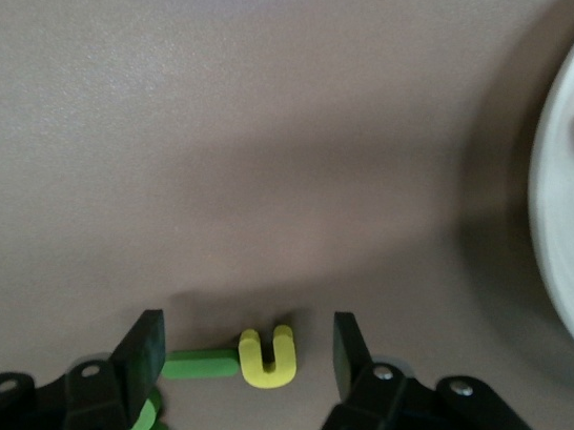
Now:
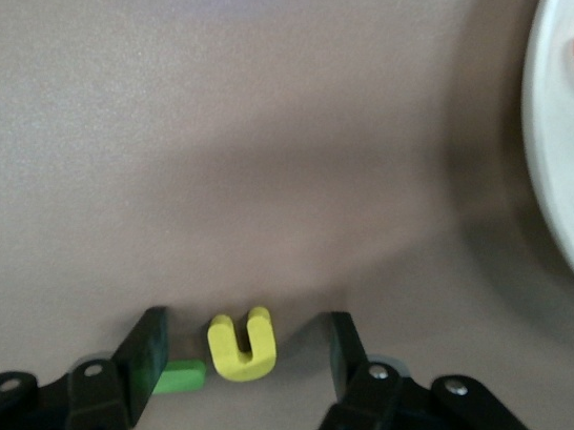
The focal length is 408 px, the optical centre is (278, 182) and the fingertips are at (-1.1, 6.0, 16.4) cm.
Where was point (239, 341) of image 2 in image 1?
[264, 352]
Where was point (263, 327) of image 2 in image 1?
[286, 344]
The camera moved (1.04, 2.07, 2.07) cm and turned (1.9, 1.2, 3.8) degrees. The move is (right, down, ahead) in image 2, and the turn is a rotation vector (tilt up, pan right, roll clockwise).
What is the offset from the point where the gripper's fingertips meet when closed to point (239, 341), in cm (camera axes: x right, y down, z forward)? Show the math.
In image 1: (264, 352)
Lens distortion: small
Without the rotation = (264, 352) rotated by (-1.9, -1.2, -3.8) degrees = (267, 369)
Parallax in x = 267 - 239 = 28 px
Pixels from centre = 267 - 278 = -11 px
Depth = (focal length * move right - pixels from centre * move ahead) / parallax = (408 * 1.04 - (-11) * 2.07) / 28 = (424.32 - (-22.77)) / 28 = 447.09 / 28 = 16.0 cm
Right of the camera = (x - centre x) * depth / focal length = (239 - 278) * 16.0 / 408 = -1.5 cm
Down from the camera = (y - centre y) * depth / focal length = (341 - 182) * 16.0 / 408 = 6.2 cm
From the fingertips = (right, down, depth) - fingertips = (-1.5, 6.2, 16.0) - (-1.1, 6.0, 16.4) = (-0.4, 0.2, -0.4) cm
Between the fingers? yes
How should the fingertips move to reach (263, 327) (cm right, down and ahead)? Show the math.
In image 1: (286, 344)
Lens distortion: small
Without the rotation = (286, 344) rotated by (-1.9, -1.2, -3.8) degrees = (289, 359)
Parallax in y = 359 - 327 = 32 px
Pixels from centre = 359 - 182 = 177 px
Depth = (focal length * move down - pixels from centre * move ahead) / parallax = (408 * 2.07 - 177 * 2.07) / 32 = (844.56 - 366.39) / 32 = 478.17 / 32 = 14.9 cm
Right of the camera = (x - centre x) * depth / focal length = (263 - 278) * 14.9 / 408 = -0.5 cm
Down from the camera = (y - centre y) * depth / focal length = (327 - 182) * 14.9 / 408 = 5.3 cm
From the fingertips = (right, down, depth) - fingertips = (-0.5, 5.3, 14.9) - (-1.1, 6.0, 16.4) = (0.6, -0.7, -1.5) cm
Between the fingers? yes
